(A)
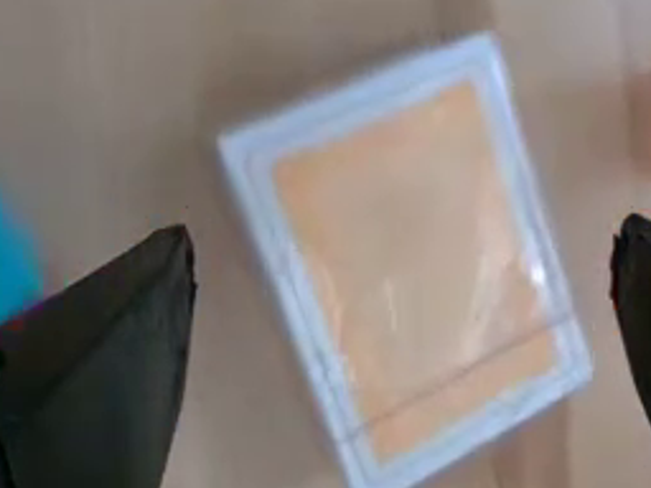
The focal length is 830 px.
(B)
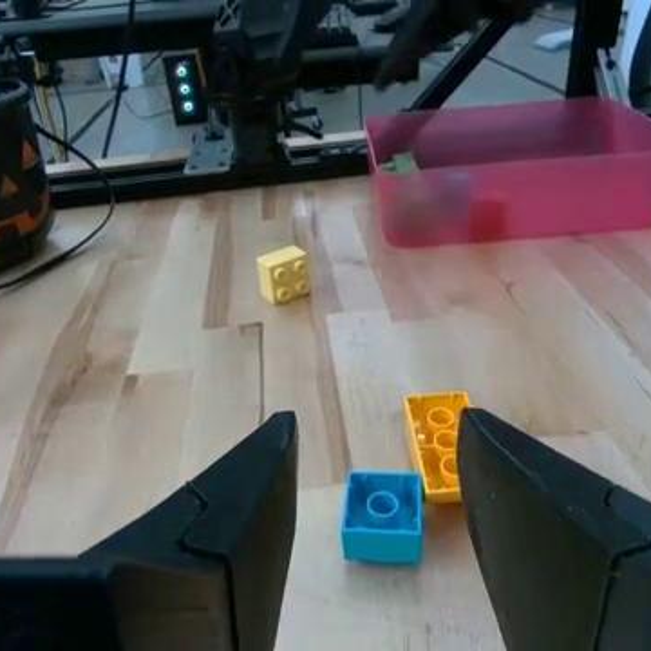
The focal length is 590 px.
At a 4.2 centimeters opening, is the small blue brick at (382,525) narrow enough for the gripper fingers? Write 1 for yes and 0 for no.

1

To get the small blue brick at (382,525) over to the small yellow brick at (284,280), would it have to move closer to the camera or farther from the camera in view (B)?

farther

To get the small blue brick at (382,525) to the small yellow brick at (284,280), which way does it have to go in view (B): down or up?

up

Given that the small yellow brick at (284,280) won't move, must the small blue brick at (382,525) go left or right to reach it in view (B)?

left

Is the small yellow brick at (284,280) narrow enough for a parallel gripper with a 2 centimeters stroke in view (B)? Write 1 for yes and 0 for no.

0

